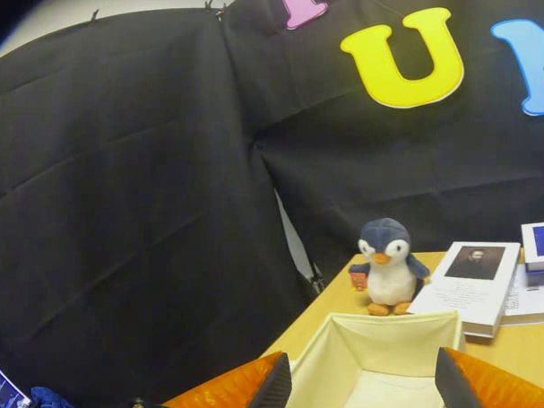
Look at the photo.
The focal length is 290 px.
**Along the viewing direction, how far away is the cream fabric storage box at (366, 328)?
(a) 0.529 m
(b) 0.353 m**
(b) 0.353 m

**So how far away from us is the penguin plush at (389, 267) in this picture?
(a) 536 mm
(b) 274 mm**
(a) 536 mm

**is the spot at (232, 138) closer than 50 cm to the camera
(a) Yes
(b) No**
(b) No

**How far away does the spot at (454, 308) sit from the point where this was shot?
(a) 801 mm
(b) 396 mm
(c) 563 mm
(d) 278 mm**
(b) 396 mm

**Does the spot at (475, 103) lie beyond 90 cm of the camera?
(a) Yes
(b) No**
(b) No

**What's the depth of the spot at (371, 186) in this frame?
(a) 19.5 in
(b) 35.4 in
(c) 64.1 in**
(b) 35.4 in

